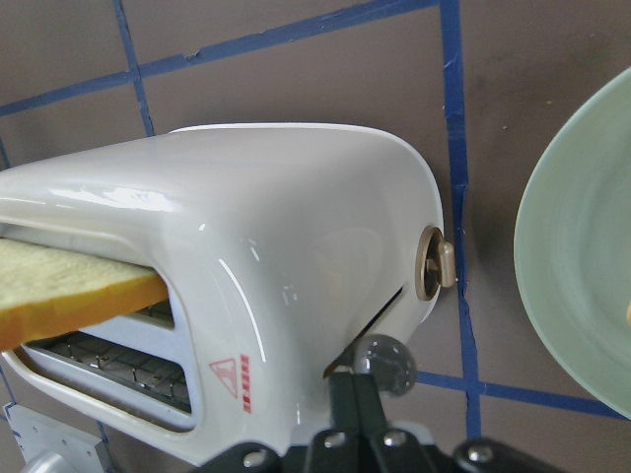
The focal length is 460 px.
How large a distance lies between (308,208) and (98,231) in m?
0.080

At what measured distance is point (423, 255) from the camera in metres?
0.224

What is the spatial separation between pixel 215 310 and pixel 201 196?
0.040 m

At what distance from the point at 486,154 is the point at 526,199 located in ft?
0.132

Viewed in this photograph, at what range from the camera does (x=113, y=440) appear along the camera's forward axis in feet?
1.973

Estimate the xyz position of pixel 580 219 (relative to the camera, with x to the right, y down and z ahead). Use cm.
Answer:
(13.2, -0.7, 23.2)

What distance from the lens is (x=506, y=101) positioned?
236mm

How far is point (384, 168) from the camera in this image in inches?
8.72

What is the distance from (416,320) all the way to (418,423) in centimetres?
13.4

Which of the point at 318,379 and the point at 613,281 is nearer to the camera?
the point at 318,379

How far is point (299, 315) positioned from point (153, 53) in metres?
0.279

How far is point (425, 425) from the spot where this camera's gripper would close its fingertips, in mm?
200

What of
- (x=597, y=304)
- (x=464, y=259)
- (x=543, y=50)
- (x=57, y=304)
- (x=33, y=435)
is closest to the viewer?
(x=57, y=304)

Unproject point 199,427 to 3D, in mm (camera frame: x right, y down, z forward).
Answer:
(-49, 78, 182)

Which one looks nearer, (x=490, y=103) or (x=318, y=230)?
(x=318, y=230)

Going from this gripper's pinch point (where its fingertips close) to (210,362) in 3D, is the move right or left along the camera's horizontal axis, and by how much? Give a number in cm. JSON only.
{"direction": "left", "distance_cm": 5.1}

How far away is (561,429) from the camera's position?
28.0 centimetres

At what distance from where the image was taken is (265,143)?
238mm

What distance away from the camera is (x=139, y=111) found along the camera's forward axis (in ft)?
1.217

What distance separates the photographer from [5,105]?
0.464 metres

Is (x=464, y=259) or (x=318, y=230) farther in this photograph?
(x=464, y=259)

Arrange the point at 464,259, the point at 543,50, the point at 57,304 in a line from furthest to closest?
the point at 464,259 > the point at 543,50 > the point at 57,304

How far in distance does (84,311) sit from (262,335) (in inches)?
2.45

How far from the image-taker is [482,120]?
0.245 meters

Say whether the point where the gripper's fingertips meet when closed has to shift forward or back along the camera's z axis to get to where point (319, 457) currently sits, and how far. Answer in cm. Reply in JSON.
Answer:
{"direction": "back", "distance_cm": 5.4}

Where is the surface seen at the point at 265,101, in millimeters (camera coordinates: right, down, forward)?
(-38, -90, 308)

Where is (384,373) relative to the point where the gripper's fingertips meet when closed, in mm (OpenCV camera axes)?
(11, -11, -2)
